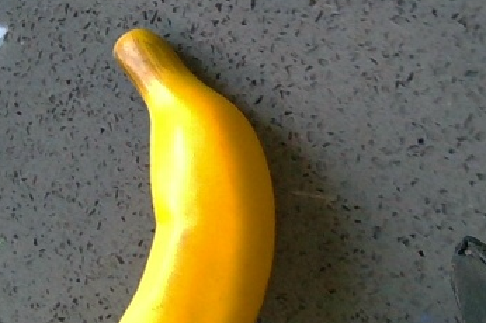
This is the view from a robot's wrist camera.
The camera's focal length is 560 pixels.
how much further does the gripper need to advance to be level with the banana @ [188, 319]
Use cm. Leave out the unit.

3.3

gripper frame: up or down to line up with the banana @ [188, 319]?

down

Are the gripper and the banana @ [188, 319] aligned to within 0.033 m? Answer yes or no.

no

